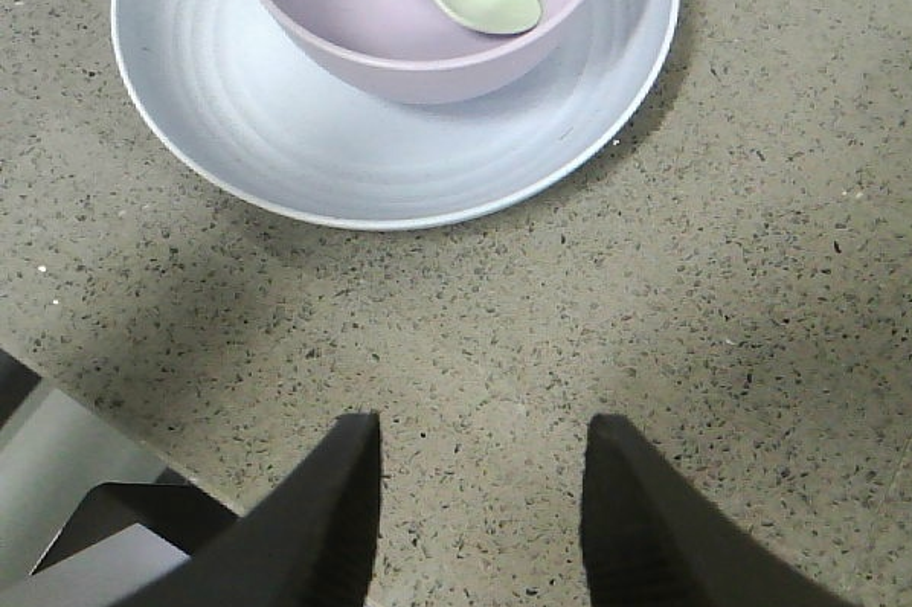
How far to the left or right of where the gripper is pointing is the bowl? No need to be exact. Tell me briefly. From here, 55 millimeters left.
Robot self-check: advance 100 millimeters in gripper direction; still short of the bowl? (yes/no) yes
